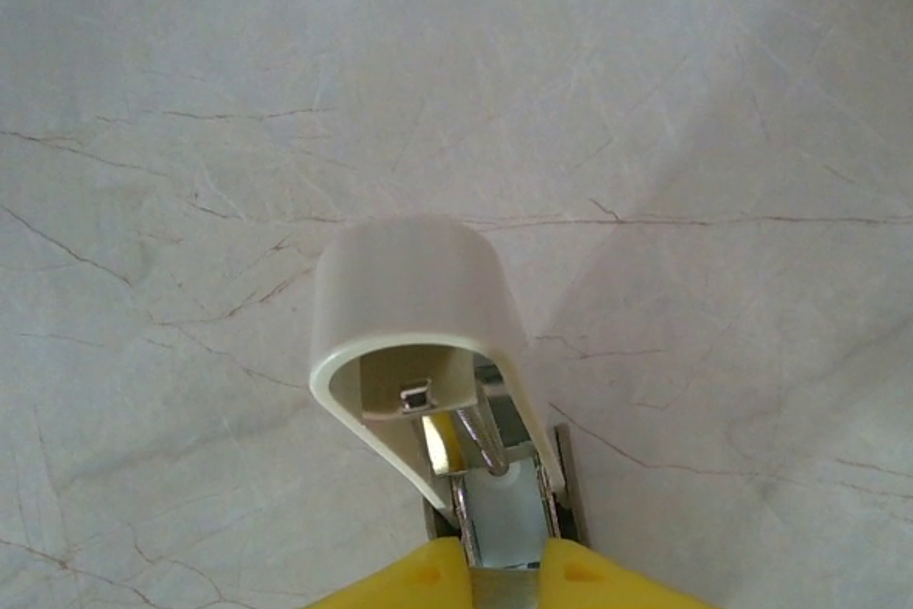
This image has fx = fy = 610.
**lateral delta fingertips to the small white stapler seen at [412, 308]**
0.9 cm left or so.

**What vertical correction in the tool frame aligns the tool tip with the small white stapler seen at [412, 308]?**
It's 5.0 cm up.

